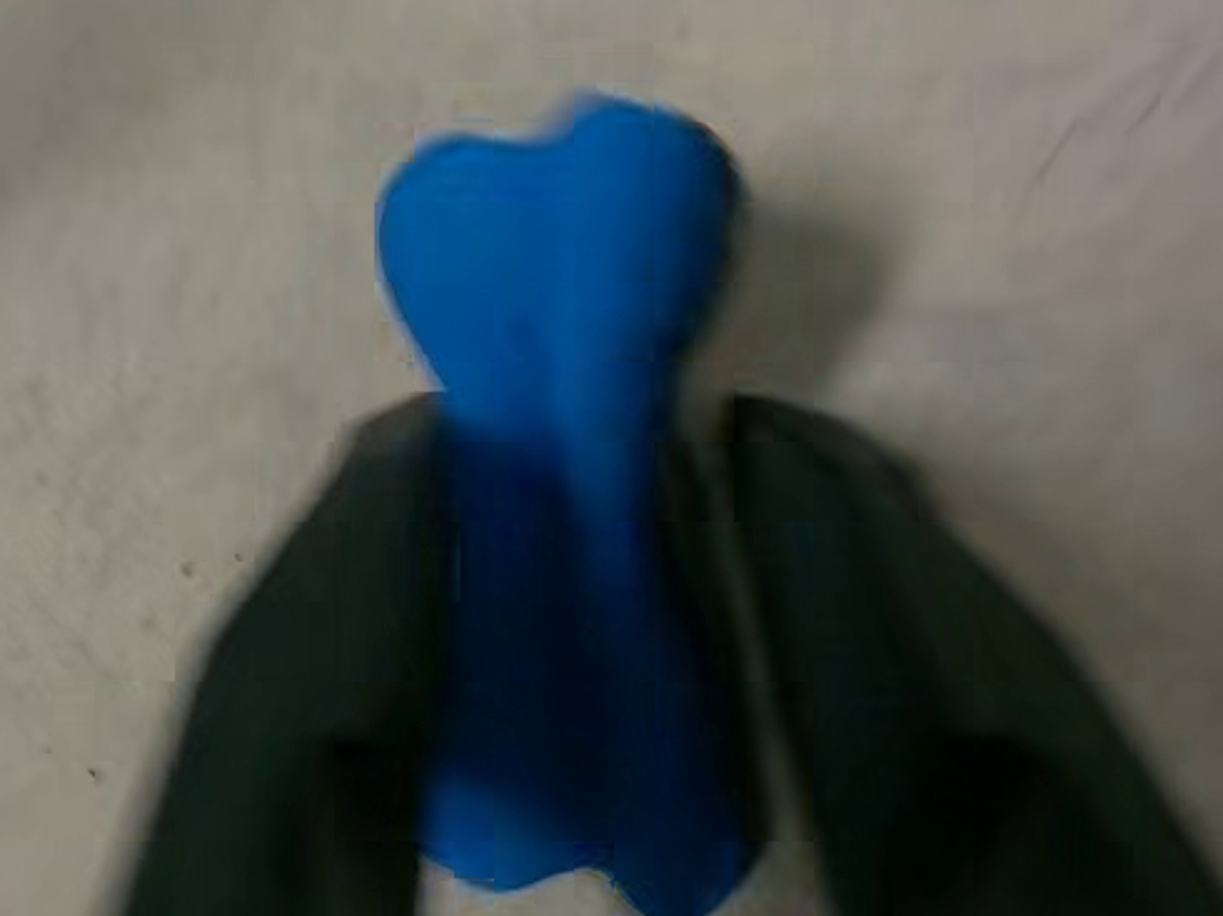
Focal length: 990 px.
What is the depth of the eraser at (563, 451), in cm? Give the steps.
True size ≈ 6.7 cm
Opposite edges: (556, 124), (573, 867)
Apparent size = √((573 − 556)² + (867 − 124)²) = 743 px
Depth = focal length × true size / apparent size = 990 × 6.7 / 743 = 8.9 cm
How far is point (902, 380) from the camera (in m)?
0.109
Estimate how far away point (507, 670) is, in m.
0.087
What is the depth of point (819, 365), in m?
0.111
